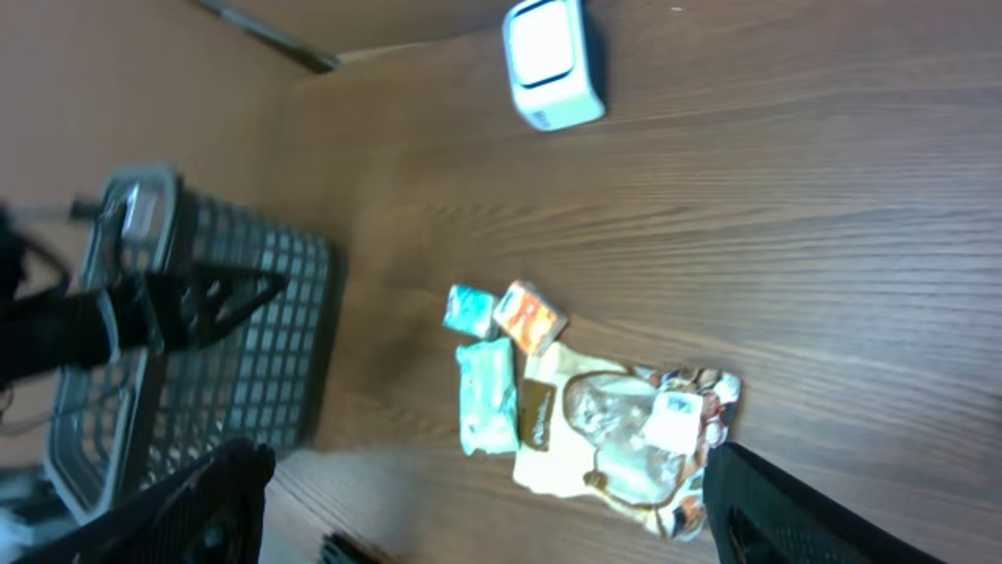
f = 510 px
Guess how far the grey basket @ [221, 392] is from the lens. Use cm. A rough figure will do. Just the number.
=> 65
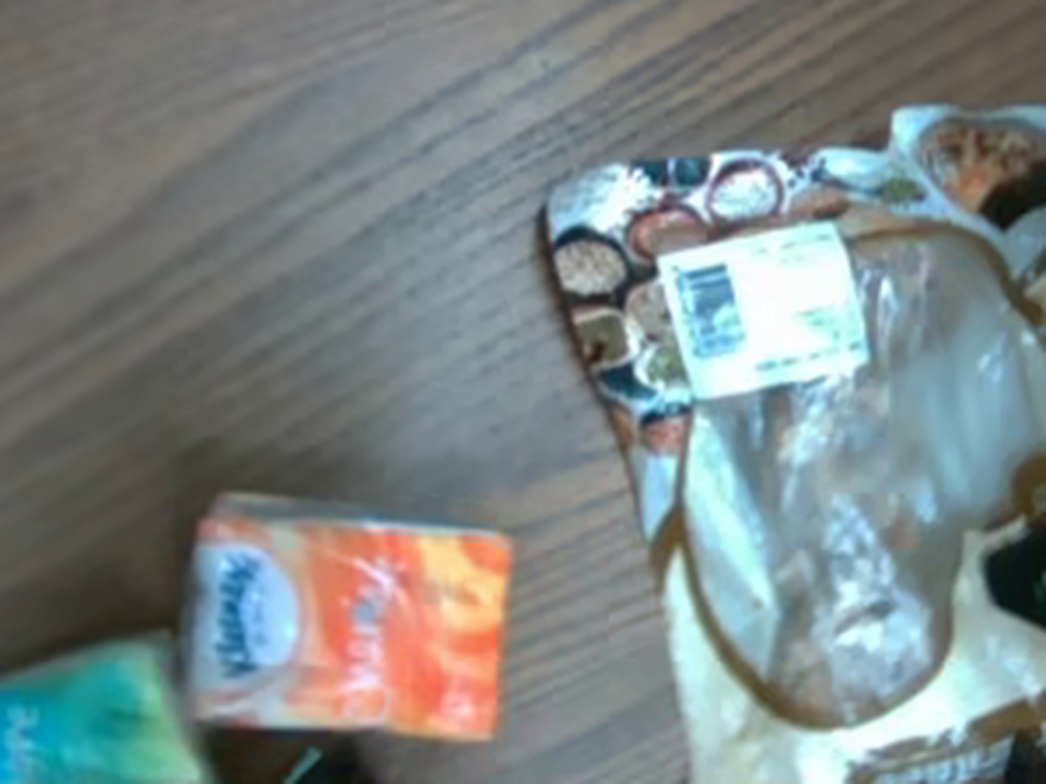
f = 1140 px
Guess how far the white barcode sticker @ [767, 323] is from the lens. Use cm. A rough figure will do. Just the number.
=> 30
